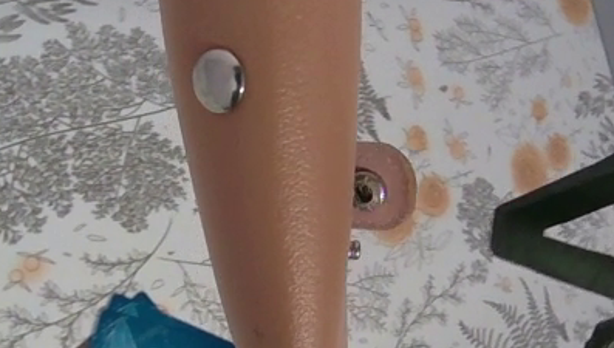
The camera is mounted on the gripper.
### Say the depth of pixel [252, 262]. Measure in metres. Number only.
0.07

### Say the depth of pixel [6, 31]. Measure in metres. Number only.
0.32

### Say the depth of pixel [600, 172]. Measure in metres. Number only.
0.19

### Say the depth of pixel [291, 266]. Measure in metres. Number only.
0.07

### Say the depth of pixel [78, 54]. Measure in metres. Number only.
0.34

